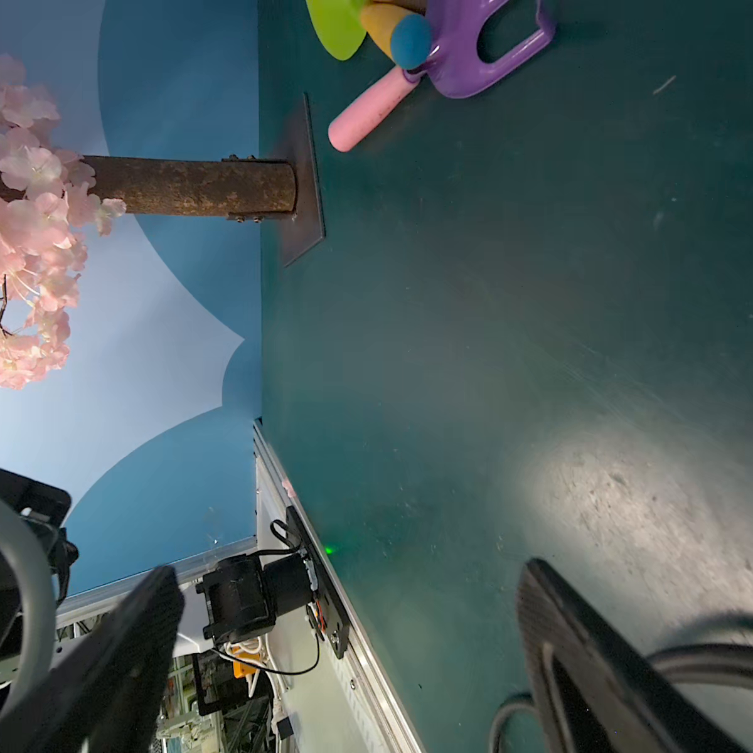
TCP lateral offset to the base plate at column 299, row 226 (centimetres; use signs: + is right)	-6
